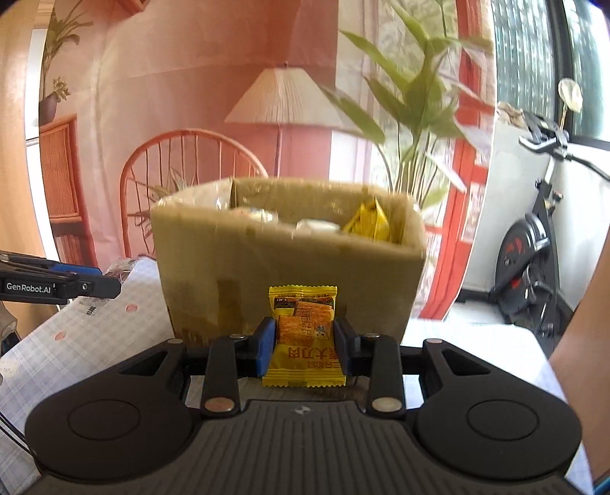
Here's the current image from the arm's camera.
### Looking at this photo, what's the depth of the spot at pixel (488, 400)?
5.0 cm

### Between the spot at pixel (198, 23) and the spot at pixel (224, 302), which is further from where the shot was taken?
the spot at pixel (198, 23)

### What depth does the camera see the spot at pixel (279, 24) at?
43.7 cm

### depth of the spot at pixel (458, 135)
52.1 cm

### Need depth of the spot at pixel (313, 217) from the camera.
43.8 cm

